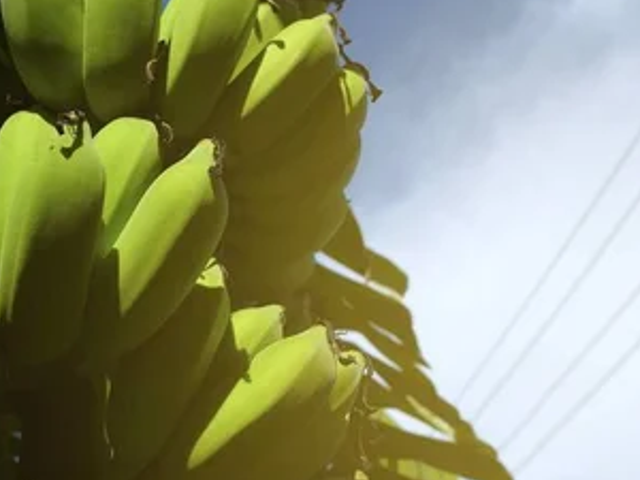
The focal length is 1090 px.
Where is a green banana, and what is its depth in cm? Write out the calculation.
Location: (43, 233)
Edge pixels: (35, 368), (45, 118)
Apparent span = √((45 - 35)² + (368 - 118)²) = 250 px
Actual span ≈ 10.7 cm
Distance = focal length · actual span / apparent span = 1090 · 10.7 / 250 = 46.7 cm
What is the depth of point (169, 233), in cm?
49.0
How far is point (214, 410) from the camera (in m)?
0.514
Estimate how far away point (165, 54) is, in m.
0.576
